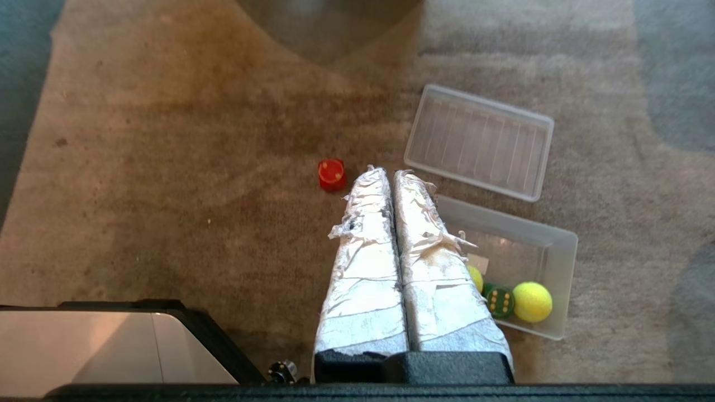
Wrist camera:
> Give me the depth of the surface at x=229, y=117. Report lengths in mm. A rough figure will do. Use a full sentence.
The image puts the surface at x=229, y=117 at a depth of 739 mm.
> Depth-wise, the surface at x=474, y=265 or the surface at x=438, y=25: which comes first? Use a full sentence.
Looking at the surface at x=474, y=265 and the surface at x=438, y=25, the camera sits closer to the surface at x=474, y=265.
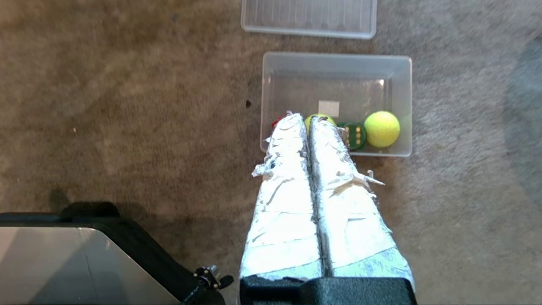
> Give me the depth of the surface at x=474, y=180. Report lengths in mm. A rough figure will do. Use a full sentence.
The image puts the surface at x=474, y=180 at a depth of 620 mm.
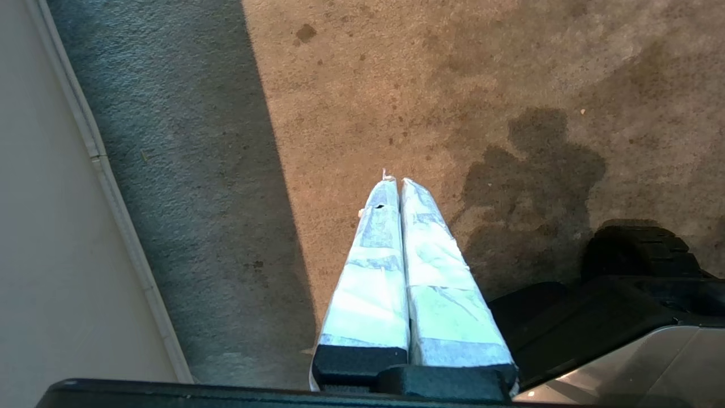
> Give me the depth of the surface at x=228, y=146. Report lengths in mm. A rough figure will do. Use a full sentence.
The image puts the surface at x=228, y=146 at a depth of 497 mm.
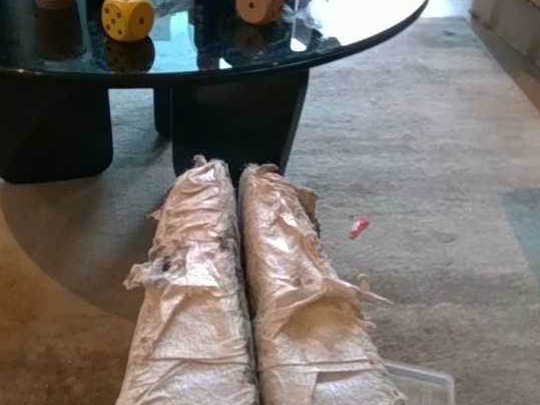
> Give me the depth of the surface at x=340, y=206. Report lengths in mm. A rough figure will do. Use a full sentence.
The image puts the surface at x=340, y=206 at a depth of 1291 mm.
